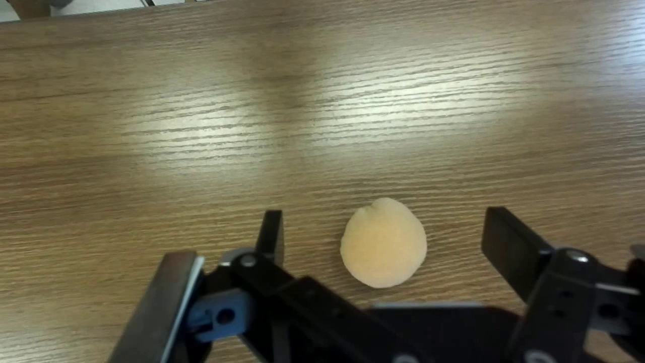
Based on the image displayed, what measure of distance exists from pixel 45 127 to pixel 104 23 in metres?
0.086

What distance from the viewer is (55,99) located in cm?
26.1

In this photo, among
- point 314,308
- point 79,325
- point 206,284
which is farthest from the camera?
point 79,325

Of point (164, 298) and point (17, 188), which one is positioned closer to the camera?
point (164, 298)

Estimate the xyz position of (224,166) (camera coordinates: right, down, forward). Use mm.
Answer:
(-67, -11, 254)

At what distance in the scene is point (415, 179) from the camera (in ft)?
0.832

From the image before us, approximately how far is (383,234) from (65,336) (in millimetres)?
218

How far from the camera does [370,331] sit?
0.075 metres

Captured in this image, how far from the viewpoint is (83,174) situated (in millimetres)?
257

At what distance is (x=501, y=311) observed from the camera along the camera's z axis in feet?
0.310

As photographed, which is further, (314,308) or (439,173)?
(439,173)

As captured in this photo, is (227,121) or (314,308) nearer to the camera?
(314,308)

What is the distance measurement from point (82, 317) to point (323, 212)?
17.3 cm

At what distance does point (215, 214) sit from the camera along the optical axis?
9.83 inches

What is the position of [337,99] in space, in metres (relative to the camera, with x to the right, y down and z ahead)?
(0.010, -0.059, 0.262)

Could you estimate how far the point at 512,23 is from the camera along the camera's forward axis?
274 mm

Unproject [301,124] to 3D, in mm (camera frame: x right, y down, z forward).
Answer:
(-15, -40, 259)

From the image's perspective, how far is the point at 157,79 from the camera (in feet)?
0.876

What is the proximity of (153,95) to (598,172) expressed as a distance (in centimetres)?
31.8

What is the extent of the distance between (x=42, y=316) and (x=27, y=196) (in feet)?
0.266

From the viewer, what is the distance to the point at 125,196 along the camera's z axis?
255mm

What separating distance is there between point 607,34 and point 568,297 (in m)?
0.273

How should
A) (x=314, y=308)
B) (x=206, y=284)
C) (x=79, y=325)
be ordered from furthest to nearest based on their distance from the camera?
(x=79, y=325), (x=206, y=284), (x=314, y=308)
